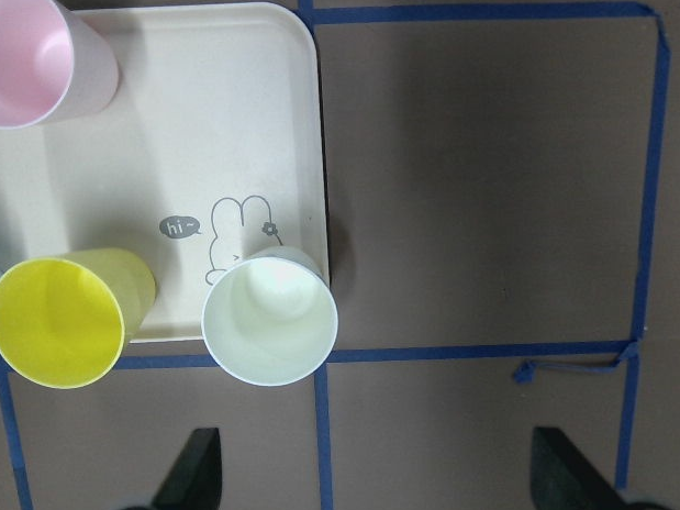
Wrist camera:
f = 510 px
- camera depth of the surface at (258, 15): 12.9 inches.
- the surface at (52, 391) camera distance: 15.3 inches.
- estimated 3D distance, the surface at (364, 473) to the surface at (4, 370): 11.3 inches.
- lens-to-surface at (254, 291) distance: 14.6 inches.
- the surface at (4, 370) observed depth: 15.1 inches.
